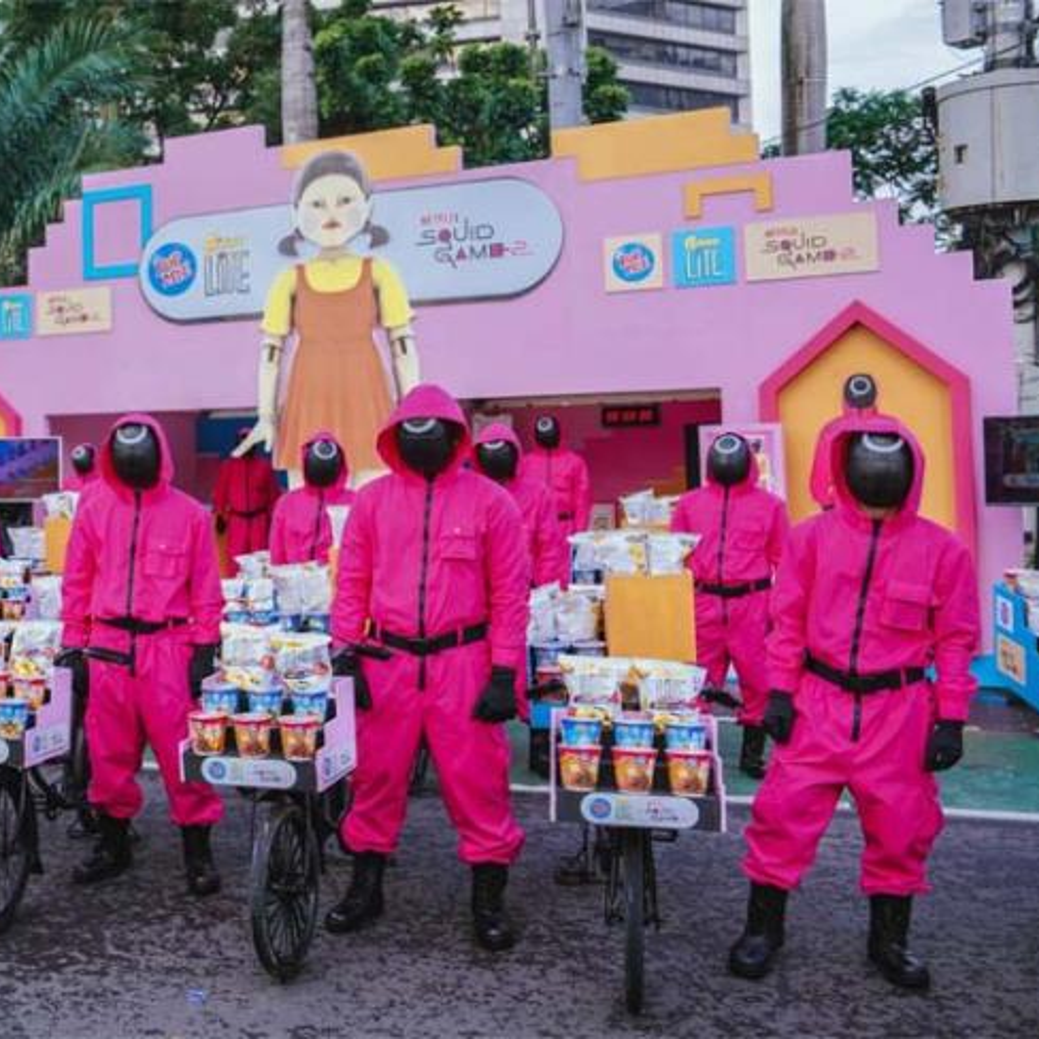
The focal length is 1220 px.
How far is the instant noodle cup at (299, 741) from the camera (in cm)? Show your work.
Endpoints: (299, 716), (299, 761)
True size ≈ 15.9 cm
Apparent size = 761 - 716 = 45 px
Distance = focal length * true size / apparent size = 1220 * 15.9 / 45 = 431.1 cm
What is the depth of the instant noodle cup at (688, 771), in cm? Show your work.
Endpoints: (688, 751), (688, 797)
True size ≈ 14.7 cm
Apparent size = 797 - 751 = 46 px
Distance = focal length * true size / apparent size = 1220 * 14.7 / 46 = 389.9 cm
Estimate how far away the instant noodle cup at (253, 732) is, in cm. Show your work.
Endpoints: (253, 713), (253, 757)
True size ≈ 15.4 cm
Apparent size = 757 - 713 = 44 px
Distance = focal length * true size / apparent size = 1220 * 15.4 / 44 = 427.0 cm
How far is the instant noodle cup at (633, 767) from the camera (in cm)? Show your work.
Endpoints: (633, 748), (633, 793)
True size ≈ 14.7 cm
Apparent size = 793 - 748 = 45 px
Distance = focal length * true size / apparent size = 1220 * 14.7 / 45 = 398.5 cm
